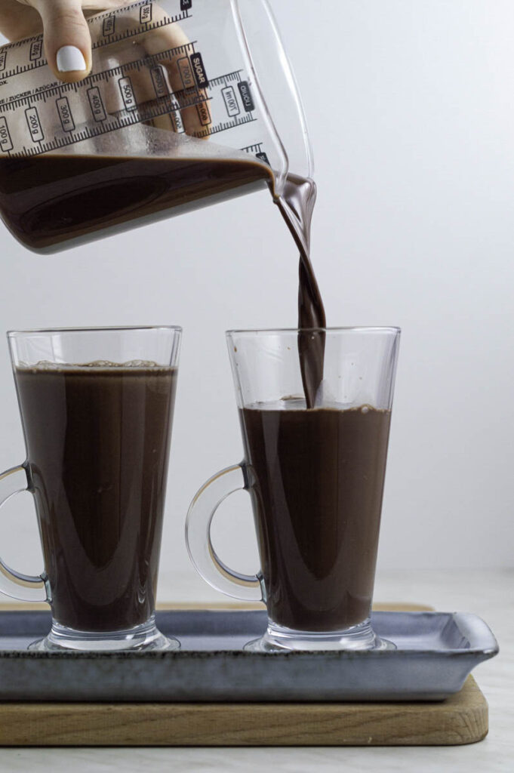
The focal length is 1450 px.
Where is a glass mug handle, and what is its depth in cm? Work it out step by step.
Position in the image: (204, 537)
Edges: (210, 478), (227, 594)
Apparent size = sqrt((227 - 210)^2 + (594 - 478)^2) = 117 px
Real size: about 5.6 cm
Distance = focal length * real size / apparent size = 1450 * 5.6 / 117 = 69.4 cm
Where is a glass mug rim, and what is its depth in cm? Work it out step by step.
Position in the image: (313, 330)
Edges: (225, 331), (399, 328)
Apparent size = sqrt((399 - 225)^2 + (331 - 328)^2) = 174 px
Real size: about 8.0 cm
Distance = focal length * real size / apparent size = 1450 * 8.0 / 174 = 66.7 cm
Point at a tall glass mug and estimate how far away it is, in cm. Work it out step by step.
Position in the image: (307, 485)
Edges: (295, 648), (327, 330)
Apparent size = sqrt((327 - 295)^2 + (648 - 330)^2) = 320 px
Real size: about 14.8 cm
Distance = focal length * real size / apparent size = 1450 * 14.8 / 320 = 67.1 cm
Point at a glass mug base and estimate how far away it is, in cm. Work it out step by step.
Position in the image: (318, 639)
Edges: (244, 645), (391, 642)
Apparent size = sqrt((391 - 244)^2 + (645 - 642)^2) = 147 px
Real size: about 6.8 cm
Distance = focal length * real size / apparent size = 1450 * 6.8 / 147 = 67.1 cm
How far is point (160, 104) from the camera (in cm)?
66.5
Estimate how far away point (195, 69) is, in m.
0.665
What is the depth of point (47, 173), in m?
0.679
